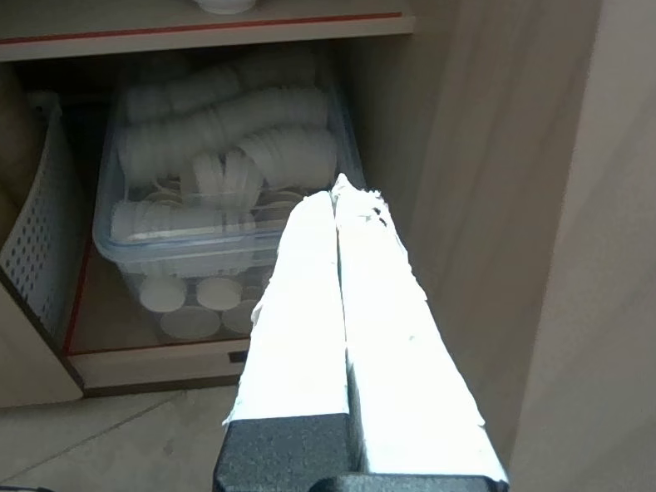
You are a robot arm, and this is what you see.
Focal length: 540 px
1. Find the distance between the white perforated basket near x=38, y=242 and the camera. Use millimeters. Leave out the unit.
652
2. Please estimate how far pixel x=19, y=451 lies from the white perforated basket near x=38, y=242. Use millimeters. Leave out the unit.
300
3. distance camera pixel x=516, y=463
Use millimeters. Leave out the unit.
391
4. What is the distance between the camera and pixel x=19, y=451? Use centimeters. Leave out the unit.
70.9
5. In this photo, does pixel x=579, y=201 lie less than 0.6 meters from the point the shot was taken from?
Yes
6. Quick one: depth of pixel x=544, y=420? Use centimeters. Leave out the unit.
34.7
